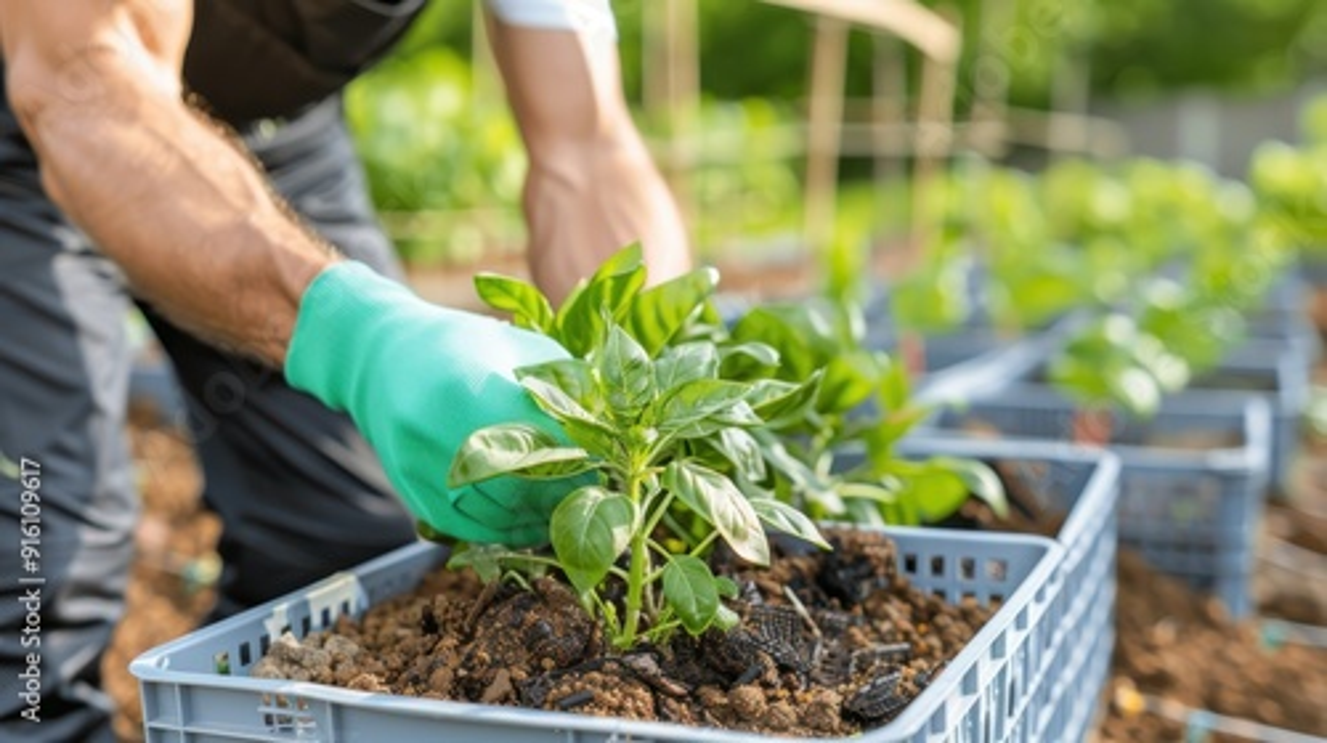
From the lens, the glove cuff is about 1.4 metres away.
